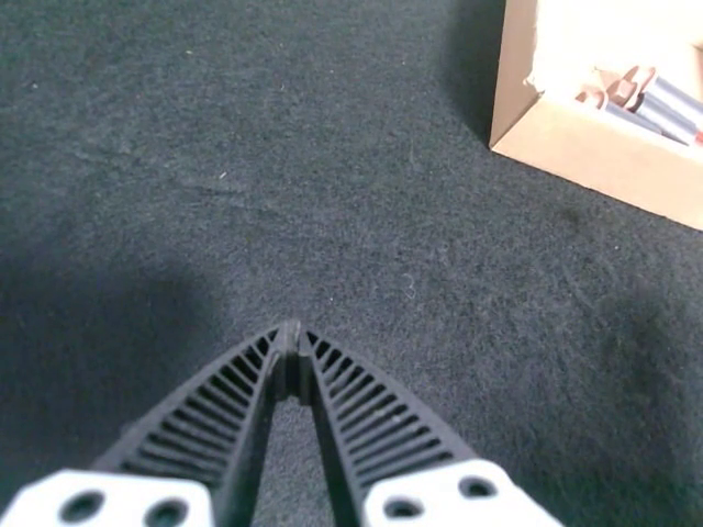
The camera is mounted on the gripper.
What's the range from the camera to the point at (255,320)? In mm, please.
roughly 161 millimeters
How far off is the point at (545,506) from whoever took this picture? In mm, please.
roughly 164 millimeters
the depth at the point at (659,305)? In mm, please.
roughly 208 millimeters
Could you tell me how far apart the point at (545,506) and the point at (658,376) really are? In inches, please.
roughly 2.9 inches
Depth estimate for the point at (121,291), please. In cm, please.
roughly 15.3 centimeters
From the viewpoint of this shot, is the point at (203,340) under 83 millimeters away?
no
